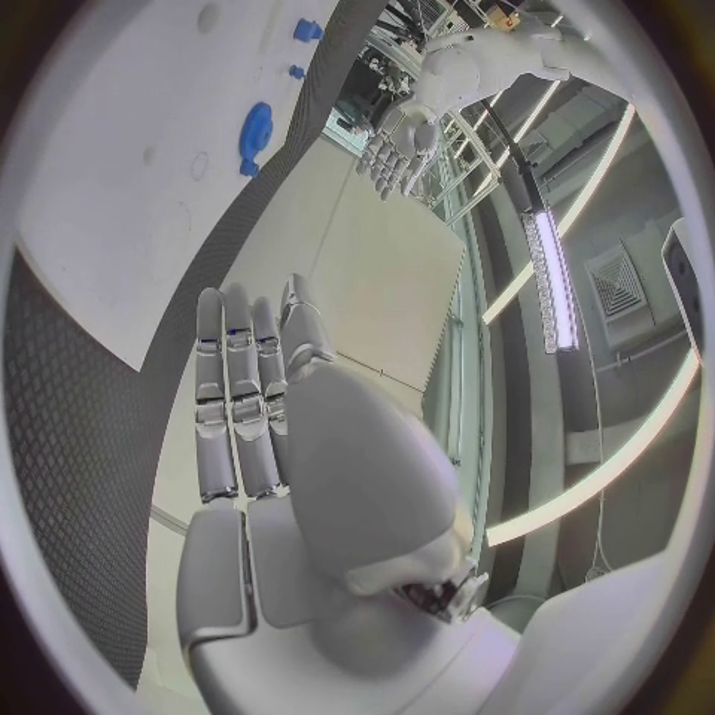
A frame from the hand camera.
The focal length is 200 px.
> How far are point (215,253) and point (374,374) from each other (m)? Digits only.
0.962
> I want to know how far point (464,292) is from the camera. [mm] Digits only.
2198
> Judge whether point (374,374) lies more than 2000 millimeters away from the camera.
No.
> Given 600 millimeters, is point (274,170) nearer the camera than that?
Yes.
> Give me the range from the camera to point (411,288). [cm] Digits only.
111.7
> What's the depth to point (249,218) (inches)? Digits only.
12.9
